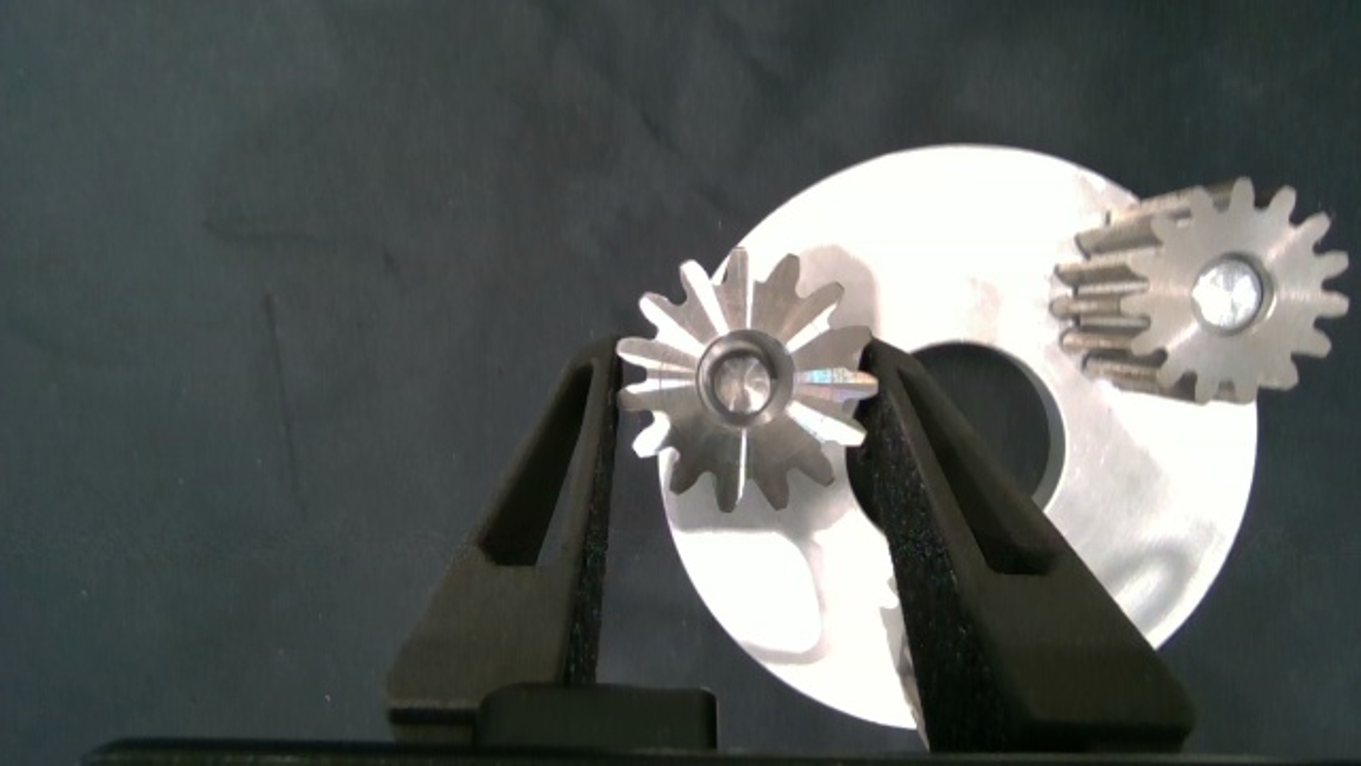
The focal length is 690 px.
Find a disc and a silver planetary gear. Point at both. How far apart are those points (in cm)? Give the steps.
Disc: pixel (938, 226), depth ≈ 15.3 cm
Silver planetary gear: pixel (1194, 307), depth ≈ 13.0 cm
Difference in the image plane ≈ 4.5 cm
Depth difference = 15.3 - 13.0 = 2.3 cm
Distance = √(difference in the image plane² + depth difference²) = √(4.5² + 2.3²) = 5.1 cm
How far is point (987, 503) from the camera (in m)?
0.09
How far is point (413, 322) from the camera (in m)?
0.17
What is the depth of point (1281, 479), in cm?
16.4
